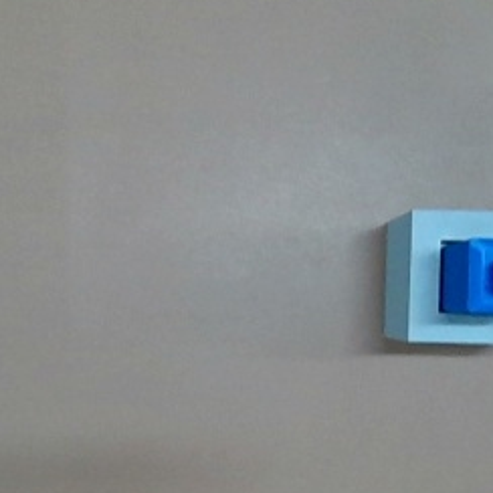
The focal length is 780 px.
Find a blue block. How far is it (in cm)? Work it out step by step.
Location: (491, 275)
Endpoints: (490, 239), (490, 314)
Size in pixels = 314 - 239 = 75 px
Real size ≈ 4.5 cm
Depth = focal length · real size / size in pixels = 780 · 4.5 / 75 = 46.8 cm
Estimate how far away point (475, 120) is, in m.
0.60
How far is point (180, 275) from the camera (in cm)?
60.9
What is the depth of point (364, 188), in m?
0.60
